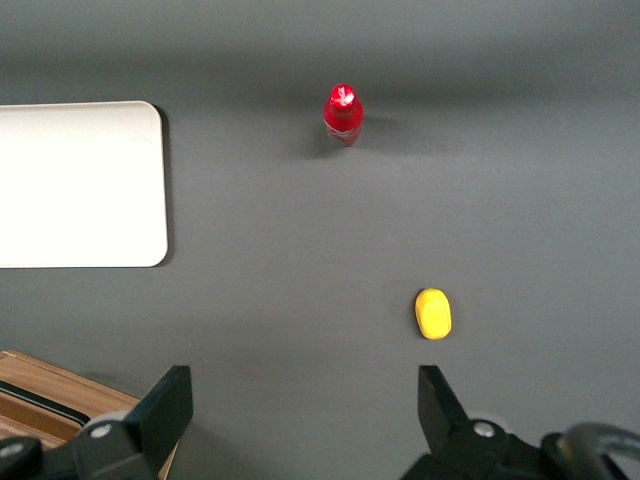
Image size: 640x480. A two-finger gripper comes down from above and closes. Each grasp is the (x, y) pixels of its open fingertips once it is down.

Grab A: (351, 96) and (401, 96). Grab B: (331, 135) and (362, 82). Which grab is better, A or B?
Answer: B

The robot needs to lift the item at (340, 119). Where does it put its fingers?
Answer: [[318, 112], [368, 111]]

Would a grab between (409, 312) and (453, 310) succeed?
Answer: Yes

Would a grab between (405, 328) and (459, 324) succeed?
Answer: Yes

